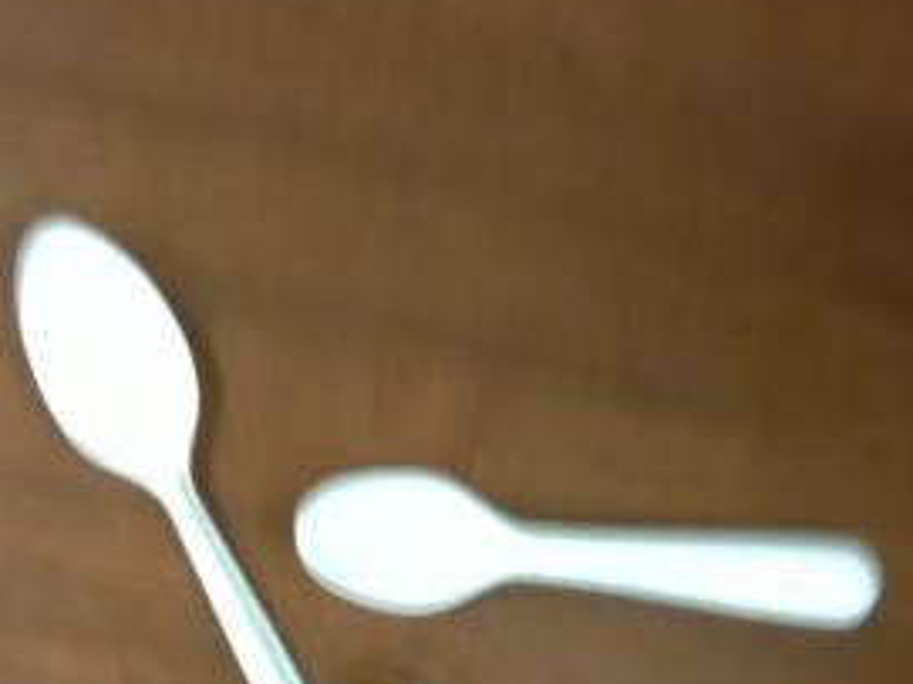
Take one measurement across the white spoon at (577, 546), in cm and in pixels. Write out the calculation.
Actual span ≈ 16.0 cm
Endpoints: (297, 536), (872, 558)
Span in the image = sqrt((872 - 297)^2 + (558 - 536)^2) = 575 px
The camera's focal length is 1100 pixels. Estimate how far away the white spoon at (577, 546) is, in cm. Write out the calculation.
Distance from the camera = focal length * actual span / span in the image = 1100 * 16.0 / 575 = 30.6 cm
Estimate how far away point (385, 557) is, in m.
0.284
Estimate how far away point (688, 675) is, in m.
0.292
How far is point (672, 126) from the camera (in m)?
0.306
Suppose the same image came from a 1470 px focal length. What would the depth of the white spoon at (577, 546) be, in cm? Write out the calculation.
Distance from the camera = focal length * actual span / span in the image = 1470 * 16.0 / 575 = 40.9 cm
